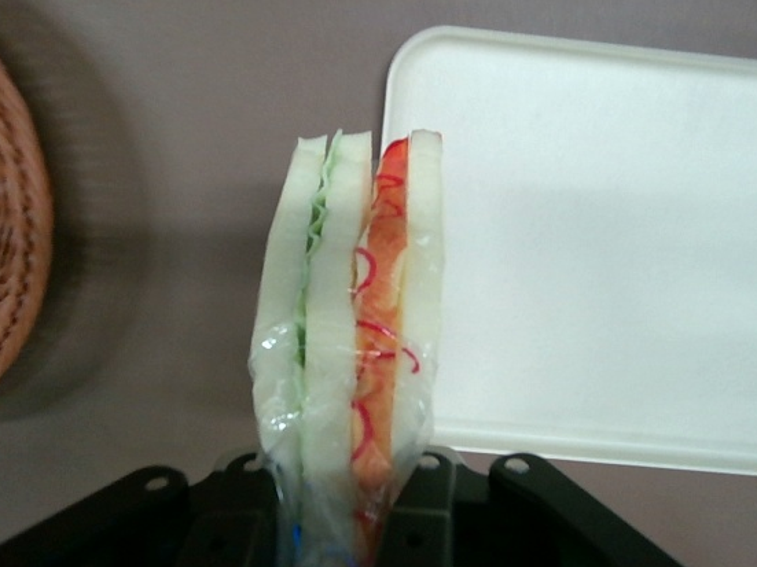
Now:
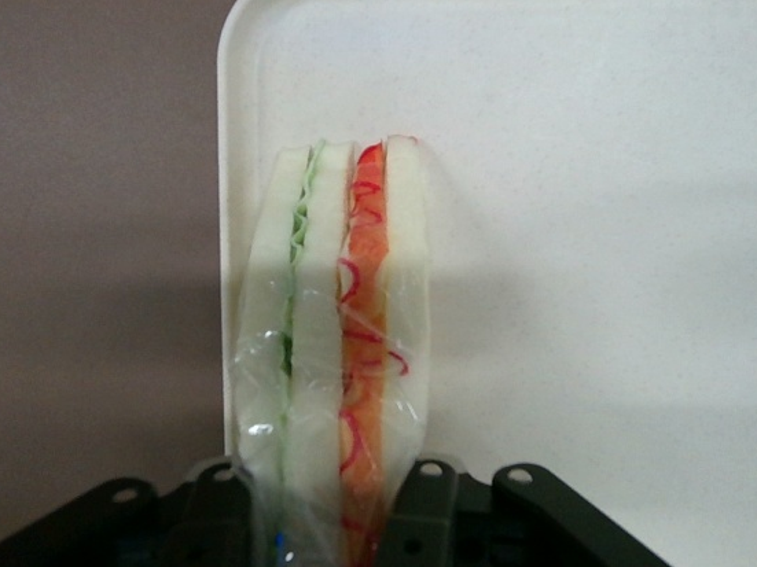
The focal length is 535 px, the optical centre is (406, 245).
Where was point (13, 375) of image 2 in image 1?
[221, 261]
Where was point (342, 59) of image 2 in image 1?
[453, 86]
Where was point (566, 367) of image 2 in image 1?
[560, 273]
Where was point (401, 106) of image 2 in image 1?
[485, 118]
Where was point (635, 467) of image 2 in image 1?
[590, 329]
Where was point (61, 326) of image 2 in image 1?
[257, 232]
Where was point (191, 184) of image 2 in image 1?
hidden
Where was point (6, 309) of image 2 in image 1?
[220, 220]
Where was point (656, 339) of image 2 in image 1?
[609, 260]
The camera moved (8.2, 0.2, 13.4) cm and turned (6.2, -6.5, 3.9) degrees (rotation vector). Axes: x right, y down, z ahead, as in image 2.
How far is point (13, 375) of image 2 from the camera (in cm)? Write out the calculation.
Same point in image 1: (221, 261)
Lens distortion: small
Corrected for the turn = (221, 261) rotated by (-6.2, 6.5, -3.9) degrees = (289, 328)
Disparity in x = 289 − 13 = 276 px
Pixels from centre = 289 − 406 = -117 px
Depth = (focal length × move right − pixels from centre × move ahead) ÷ disparity = (535 × 8.2 − (-117) × 13.4) ÷ 276 = (4387 − (-1567.8)) ÷ 276 = 5954.8 ÷ 276 = 21.6 cm
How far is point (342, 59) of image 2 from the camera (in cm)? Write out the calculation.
Same point in image 1: (453, 86)
Lens distortion: small
Corrected for the turn = (453, 86) rotated by (-6.2, 6.5, -3.9) degrees = (504, 141)
Disparity in x = 504 − 342 = 162 px
Pixels from centre = 504 − 406 = 98 px
Depth = (focal length × move right − pixels from centre × move ahead) ÷ disparity = (535 × 8.2 − 98 × 13.4) ÷ 162 = (4387 − 1313.2) ÷ 162 = 3073.8 ÷ 162 = 19.0 cm
